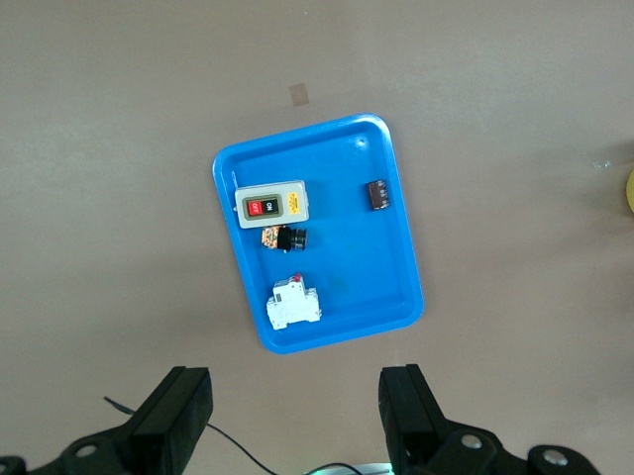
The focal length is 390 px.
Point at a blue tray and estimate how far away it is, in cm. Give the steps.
Location: (358, 259)
Edge pixels: (295, 129), (346, 339)
Size in pixels = sqrt((346 - 295)^2 + (339 - 129)^2) = 216 px
True size ≈ 33.0 cm
Distance = focal length * true size / size in pixels = 390 * 33.0 / 216 = 59.6 cm
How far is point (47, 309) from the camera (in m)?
0.623
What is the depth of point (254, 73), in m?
0.559
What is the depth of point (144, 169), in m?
0.583
